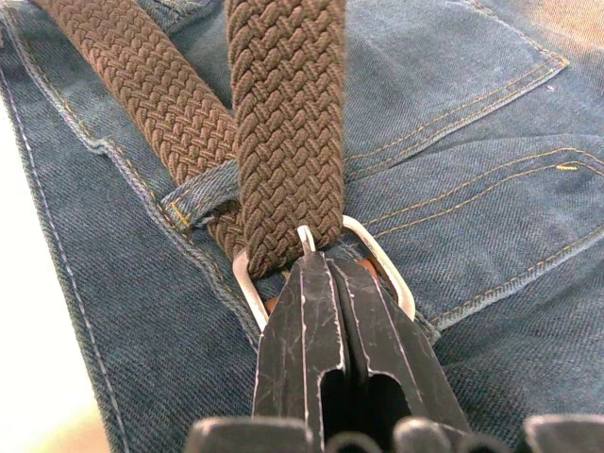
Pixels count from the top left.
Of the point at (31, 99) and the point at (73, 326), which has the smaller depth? point at (73, 326)
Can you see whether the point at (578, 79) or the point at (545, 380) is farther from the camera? point at (578, 79)
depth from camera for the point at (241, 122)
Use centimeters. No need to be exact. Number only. 10
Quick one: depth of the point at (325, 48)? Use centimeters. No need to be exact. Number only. 9
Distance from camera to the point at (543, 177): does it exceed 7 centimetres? yes
